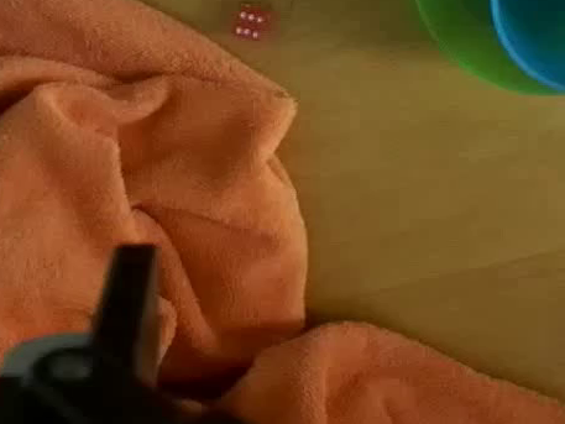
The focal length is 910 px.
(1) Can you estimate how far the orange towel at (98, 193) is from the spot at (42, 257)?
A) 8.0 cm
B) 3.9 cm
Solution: B
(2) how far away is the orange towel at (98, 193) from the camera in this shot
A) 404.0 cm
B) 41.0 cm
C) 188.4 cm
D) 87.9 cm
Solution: B
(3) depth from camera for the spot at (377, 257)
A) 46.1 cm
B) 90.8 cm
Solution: A
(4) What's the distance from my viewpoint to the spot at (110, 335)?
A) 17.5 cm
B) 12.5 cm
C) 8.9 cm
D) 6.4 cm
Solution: B
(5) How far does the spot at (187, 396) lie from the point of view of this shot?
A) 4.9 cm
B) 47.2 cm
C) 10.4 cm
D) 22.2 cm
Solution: B
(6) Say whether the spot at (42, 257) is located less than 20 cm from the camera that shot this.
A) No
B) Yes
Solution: A
